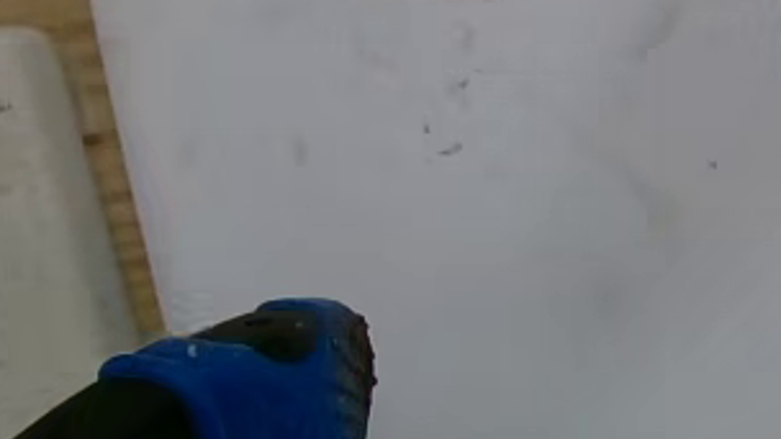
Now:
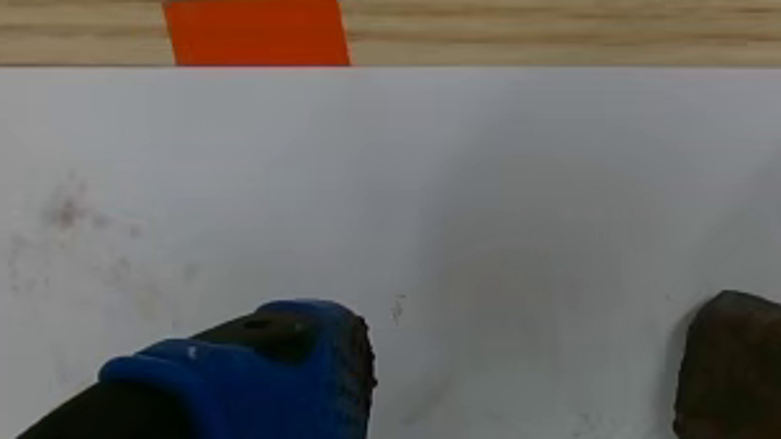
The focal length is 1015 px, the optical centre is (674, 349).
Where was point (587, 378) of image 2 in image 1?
out of view
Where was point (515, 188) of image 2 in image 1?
out of view
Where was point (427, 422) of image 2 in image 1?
[663, 50]
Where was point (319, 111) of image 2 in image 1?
out of view
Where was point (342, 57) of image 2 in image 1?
out of view
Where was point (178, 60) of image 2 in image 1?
out of view
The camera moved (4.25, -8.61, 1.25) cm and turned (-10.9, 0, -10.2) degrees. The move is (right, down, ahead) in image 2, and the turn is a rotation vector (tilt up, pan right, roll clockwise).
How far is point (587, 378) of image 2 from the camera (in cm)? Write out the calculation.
In image 1: out of view, so can't triangulate
Depth ≈ 13.5 cm
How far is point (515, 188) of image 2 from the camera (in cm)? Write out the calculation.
In image 1: out of view, so can't triangulate
Depth ≈ 12.5 cm
